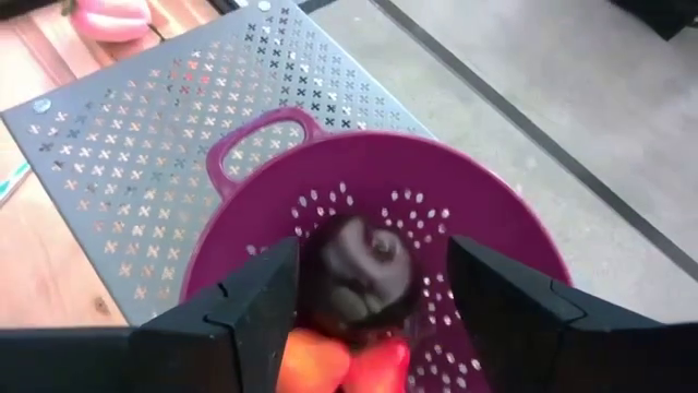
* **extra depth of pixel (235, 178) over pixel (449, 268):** 11.7 centimetres
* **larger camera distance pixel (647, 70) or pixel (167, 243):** pixel (647, 70)
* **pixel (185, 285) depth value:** 12.6 centimetres
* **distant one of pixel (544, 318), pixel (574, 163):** pixel (574, 163)
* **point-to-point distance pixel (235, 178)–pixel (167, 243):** 5.4 centimetres
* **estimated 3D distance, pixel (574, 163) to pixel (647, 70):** 81.5 centimetres
